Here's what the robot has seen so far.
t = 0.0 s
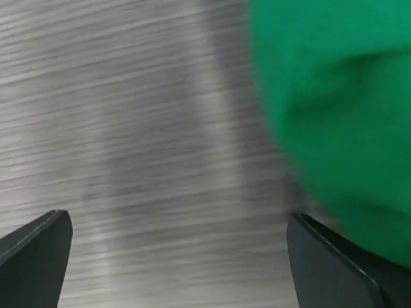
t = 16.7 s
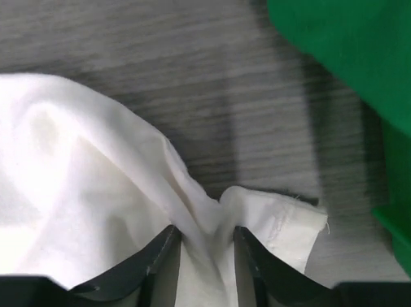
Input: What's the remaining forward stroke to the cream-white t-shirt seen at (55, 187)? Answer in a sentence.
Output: In the pointing direction, the distance still to close between the jaws and the cream-white t-shirt seen at (55, 187) is 1.1 cm.
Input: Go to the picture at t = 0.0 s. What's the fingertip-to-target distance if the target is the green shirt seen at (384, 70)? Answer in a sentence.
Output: Measured from the fingertips, the green shirt seen at (384, 70) is 8.3 cm away.
